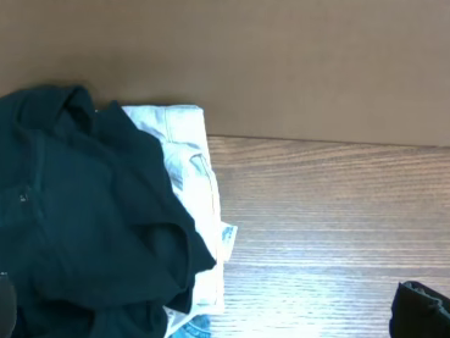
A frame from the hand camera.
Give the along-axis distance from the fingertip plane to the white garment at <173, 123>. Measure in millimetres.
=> 306 millimetres.
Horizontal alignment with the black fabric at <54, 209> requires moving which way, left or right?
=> Left.
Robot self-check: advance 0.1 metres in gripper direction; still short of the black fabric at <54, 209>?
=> Yes.
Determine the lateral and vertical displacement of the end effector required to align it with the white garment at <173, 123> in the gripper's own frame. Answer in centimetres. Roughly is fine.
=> Left by 3 centimetres; down by 8 centimetres.
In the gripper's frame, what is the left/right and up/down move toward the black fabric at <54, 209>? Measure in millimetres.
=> Left by 117 millimetres; down by 100 millimetres.
